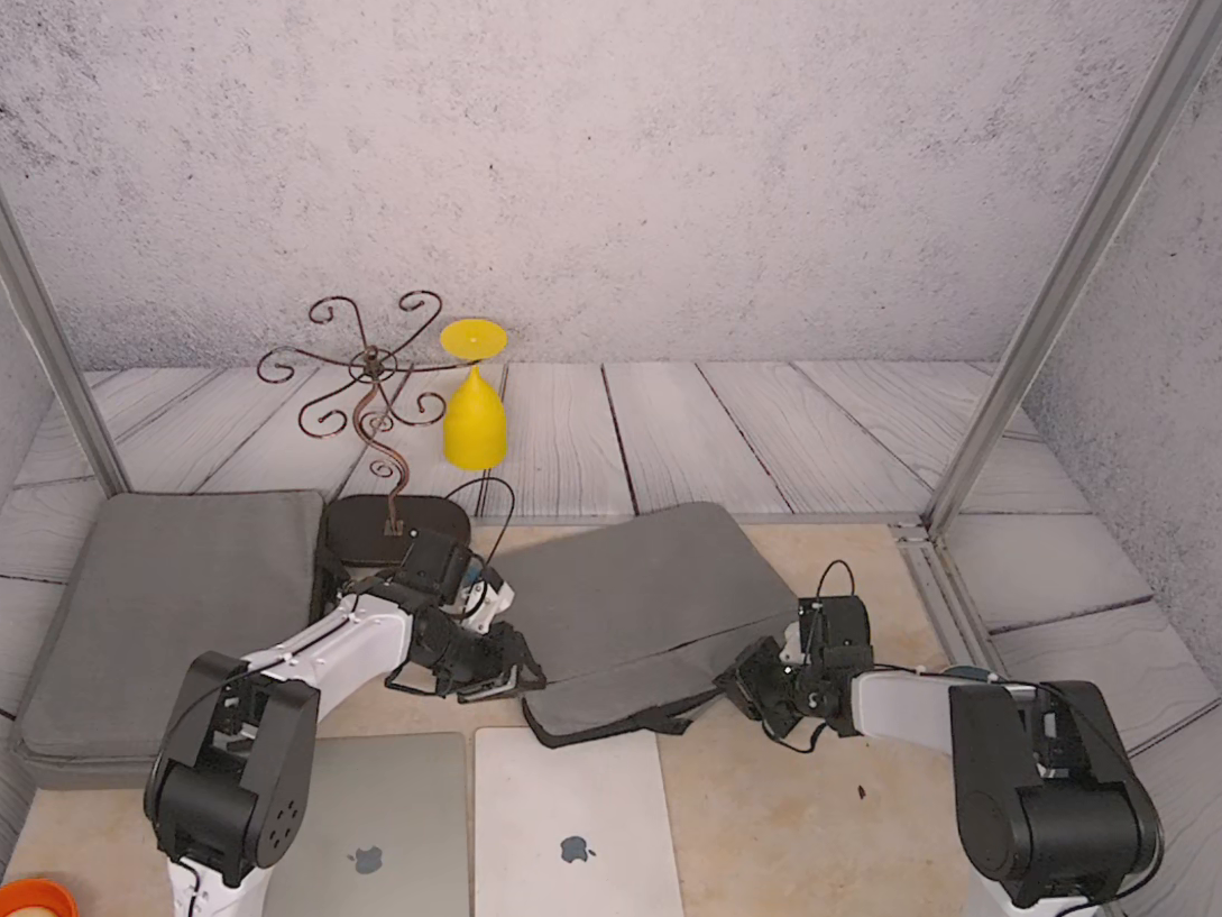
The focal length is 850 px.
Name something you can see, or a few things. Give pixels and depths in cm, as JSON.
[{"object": "silver apple laptop", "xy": [409, 876], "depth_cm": 88.6}, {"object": "white laptop yellow logo", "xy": [579, 896], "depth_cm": 87.0}, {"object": "copper wire stand dark base", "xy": [389, 530], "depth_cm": 118.8}]
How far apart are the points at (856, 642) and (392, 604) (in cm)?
45.2
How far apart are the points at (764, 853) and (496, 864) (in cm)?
29.1
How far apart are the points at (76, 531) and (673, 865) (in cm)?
85.7
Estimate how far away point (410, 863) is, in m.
0.893
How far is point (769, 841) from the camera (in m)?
0.923
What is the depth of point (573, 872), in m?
0.887
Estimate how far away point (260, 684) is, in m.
0.588
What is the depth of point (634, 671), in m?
1.020
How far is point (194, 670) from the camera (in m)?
0.573
